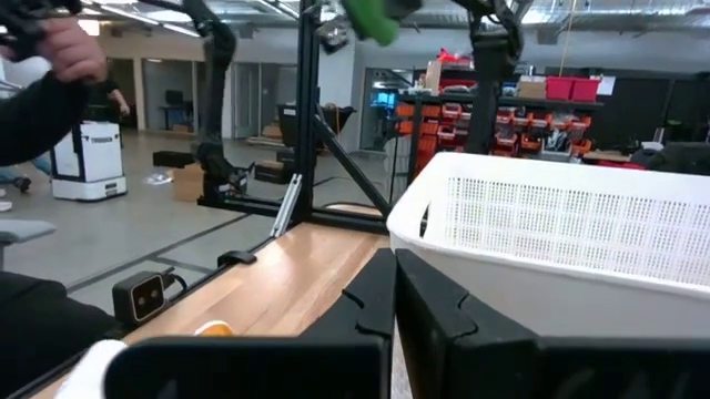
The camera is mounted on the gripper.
Q: Can you tell if point [155, 19] is closer to the camera than point [412, 144]? Answer in JSON.
A: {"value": false}
Q: Please report how much more distance separates the camera from point [266, 129] than from point [242, 289]. I need it in feet. Roughly is fine. Answer in JSON.
A: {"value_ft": 15}
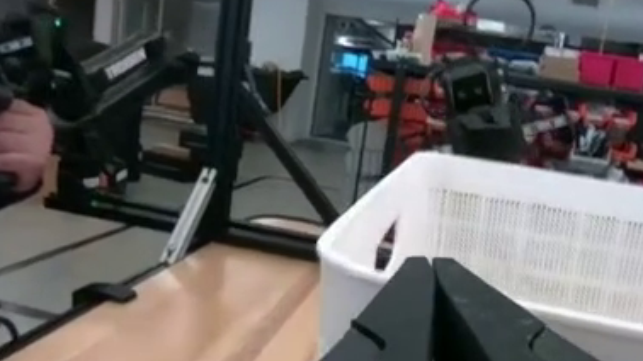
Q: Can you tell if point [601, 356] is closer to the camera than point [296, 4]? Answer in JSON.
A: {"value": true}
Q: Please report how much more distance separates the camera from point [597, 17] than from point [597, 109]. I need it in feet. Roughly is fine. Answer in JSON.
A: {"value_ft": 7}
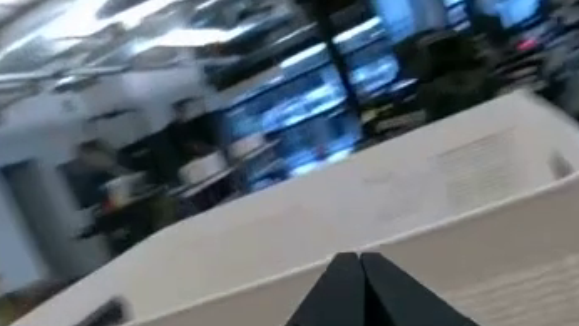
Q: Can you tell if point [447, 201] is closer to the camera than point [191, 37]? Answer in JSON.
A: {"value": true}
